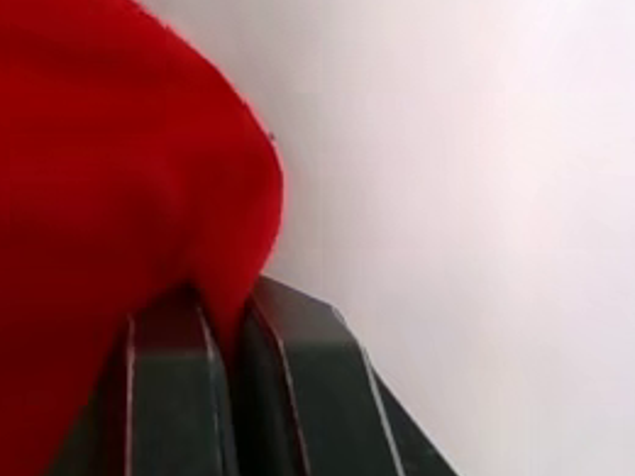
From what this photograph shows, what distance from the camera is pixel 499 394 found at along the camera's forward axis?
0.366 ft

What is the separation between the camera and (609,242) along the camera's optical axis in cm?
11.2

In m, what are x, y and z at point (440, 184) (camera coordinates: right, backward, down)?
(0.013, -0.110, -0.006)

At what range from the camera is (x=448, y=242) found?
0.362 ft

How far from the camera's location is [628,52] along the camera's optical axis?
0.365ft

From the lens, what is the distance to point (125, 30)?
0.302ft

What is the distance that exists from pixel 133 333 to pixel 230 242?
0.050ft

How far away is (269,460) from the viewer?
67 millimetres

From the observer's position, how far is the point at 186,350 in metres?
0.07

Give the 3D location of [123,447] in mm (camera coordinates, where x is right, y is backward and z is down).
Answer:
(-13, -65, 14)

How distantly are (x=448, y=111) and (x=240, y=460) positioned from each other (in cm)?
5.2

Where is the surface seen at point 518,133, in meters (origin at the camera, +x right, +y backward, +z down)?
(0.022, -0.110, -0.012)

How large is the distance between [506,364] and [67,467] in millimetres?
59

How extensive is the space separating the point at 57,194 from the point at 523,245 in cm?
5.3

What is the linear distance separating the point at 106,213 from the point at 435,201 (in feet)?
0.13

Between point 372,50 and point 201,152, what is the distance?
0.03m

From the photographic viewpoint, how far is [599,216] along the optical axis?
11.2 centimetres

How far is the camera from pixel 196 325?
77 millimetres
